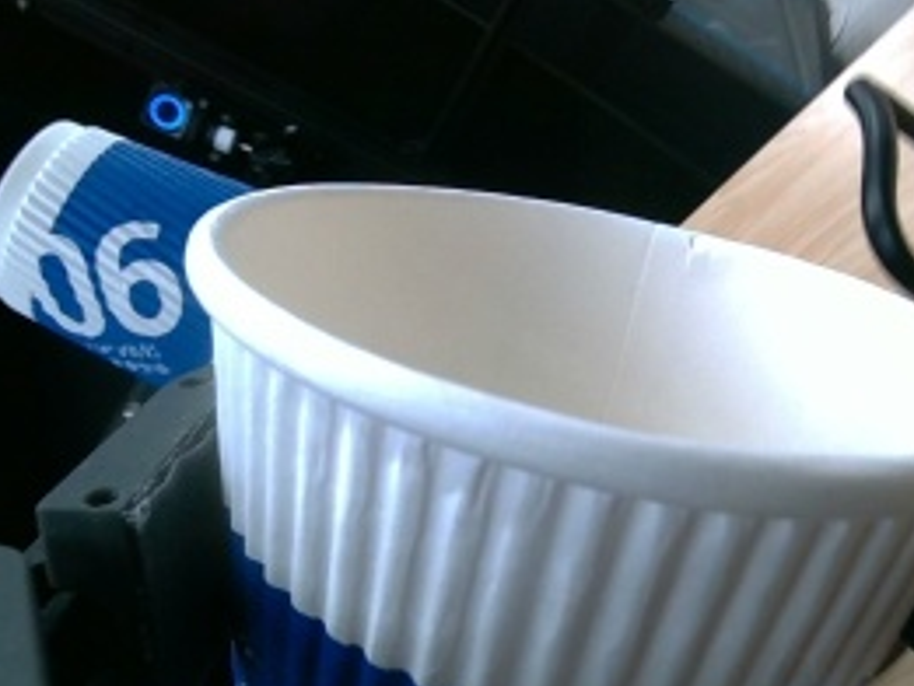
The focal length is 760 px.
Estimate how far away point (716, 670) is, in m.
0.055
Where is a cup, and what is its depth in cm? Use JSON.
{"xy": [96, 208], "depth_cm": 20.2}
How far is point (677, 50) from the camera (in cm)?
140.5
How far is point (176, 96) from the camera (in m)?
1.296
